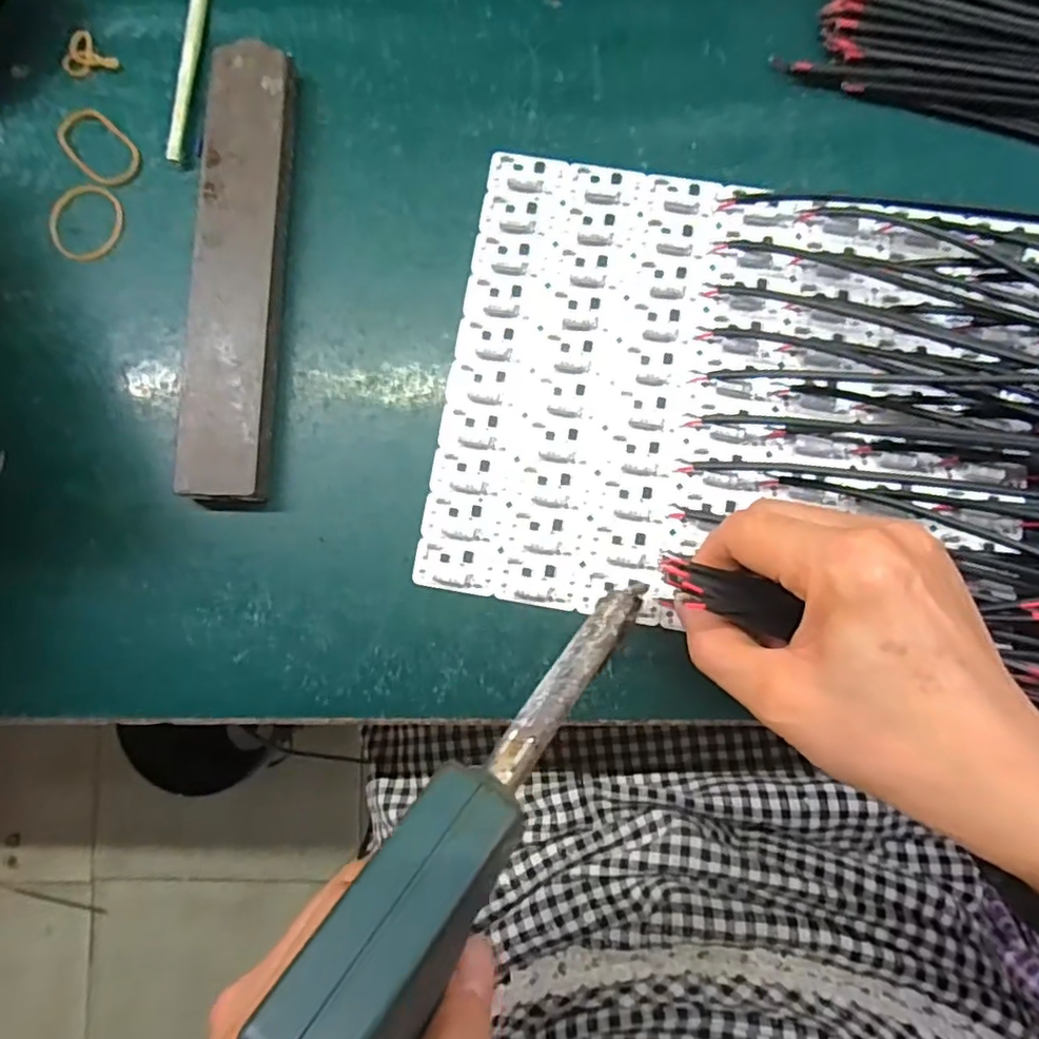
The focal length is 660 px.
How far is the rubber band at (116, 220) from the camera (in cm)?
30.2
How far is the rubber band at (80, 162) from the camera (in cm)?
30.8
